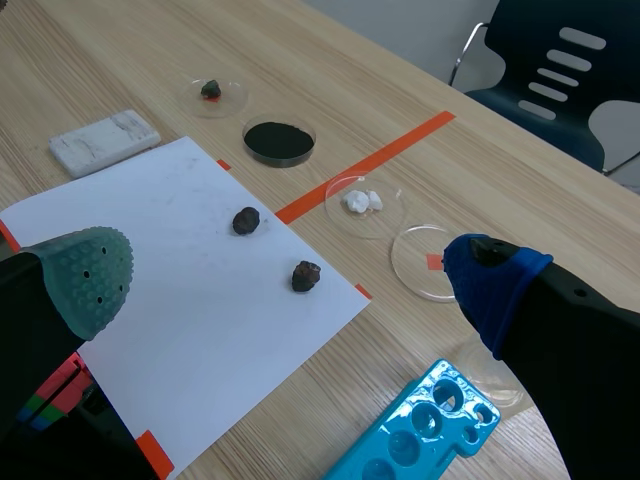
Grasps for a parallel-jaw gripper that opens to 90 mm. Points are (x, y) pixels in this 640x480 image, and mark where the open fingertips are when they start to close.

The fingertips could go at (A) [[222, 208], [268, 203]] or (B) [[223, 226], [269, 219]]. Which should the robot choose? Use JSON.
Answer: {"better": "B", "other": "misses"}

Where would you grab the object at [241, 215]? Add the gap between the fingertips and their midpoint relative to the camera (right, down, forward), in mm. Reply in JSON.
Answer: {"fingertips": [[222, 225], [270, 223]], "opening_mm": 47, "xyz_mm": [-80, -13, 392]}

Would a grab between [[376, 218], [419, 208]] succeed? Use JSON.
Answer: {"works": false, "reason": "misses"}

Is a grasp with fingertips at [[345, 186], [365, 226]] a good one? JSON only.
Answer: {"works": true}

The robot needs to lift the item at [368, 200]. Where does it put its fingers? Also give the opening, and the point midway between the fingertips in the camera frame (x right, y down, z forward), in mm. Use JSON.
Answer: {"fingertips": [[351, 184], [374, 225]], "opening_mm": 61, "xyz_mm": [39, -36, 429]}

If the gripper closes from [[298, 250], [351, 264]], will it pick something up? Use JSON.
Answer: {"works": false, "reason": "misses"}

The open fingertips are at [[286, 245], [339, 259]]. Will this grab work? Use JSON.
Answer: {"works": false, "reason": "misses"}

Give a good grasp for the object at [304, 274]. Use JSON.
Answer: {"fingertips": [[281, 275], [329, 283]]}

